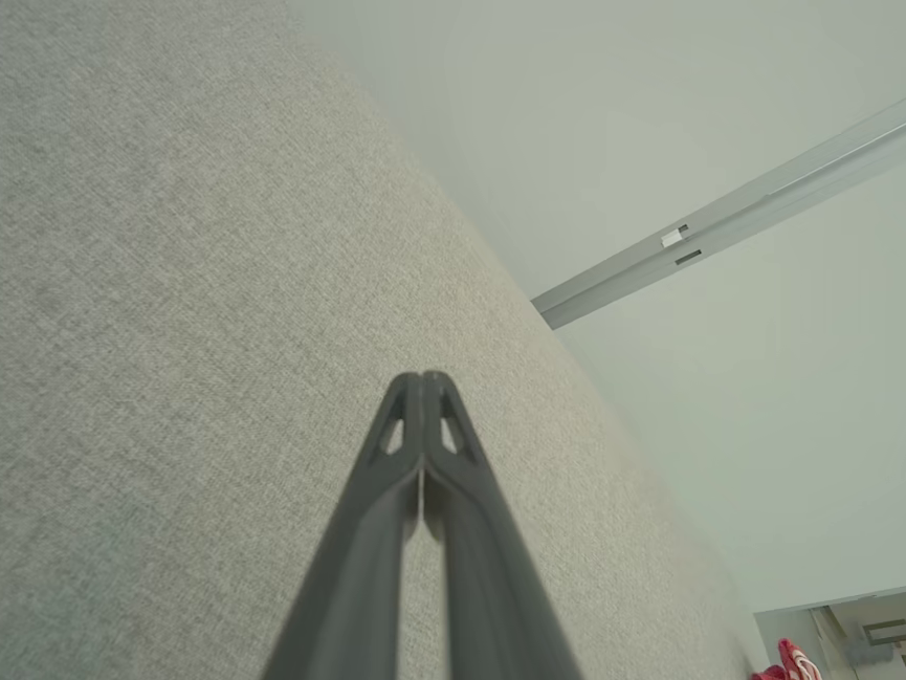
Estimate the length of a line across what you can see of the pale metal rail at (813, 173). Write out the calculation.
True size ≈ 6.9 cm
Opposite edges: (802, 153), (827, 200)
Size in the image = sqrt((827 - 802)^2 + (200 - 153)^2) = 53 px
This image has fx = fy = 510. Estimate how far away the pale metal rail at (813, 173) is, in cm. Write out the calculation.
Depth = focal length * true size / size in the image = 510 * 6.9 / 53 = 66.4 cm
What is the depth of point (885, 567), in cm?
102.7
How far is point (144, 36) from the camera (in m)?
0.215
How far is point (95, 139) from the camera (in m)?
0.174
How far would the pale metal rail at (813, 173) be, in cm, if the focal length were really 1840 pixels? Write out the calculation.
Depth = focal length * true size / size in the image = 1840 * 6.9 / 53 = 239.5 cm
